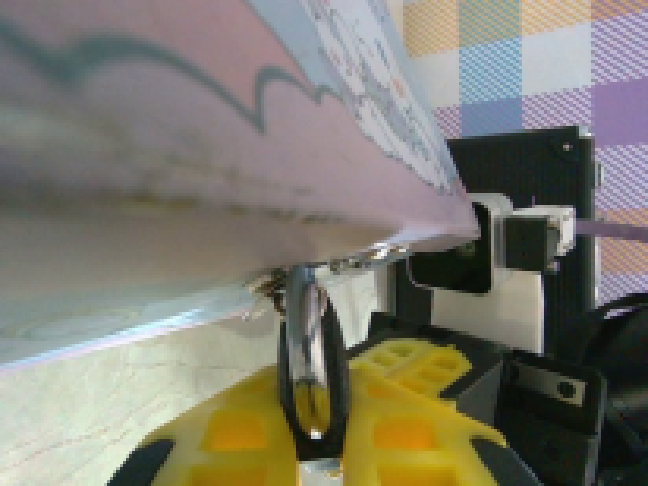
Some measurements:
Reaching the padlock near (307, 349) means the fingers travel 0.004 m to the left, 0.025 m up and 0.015 m back.
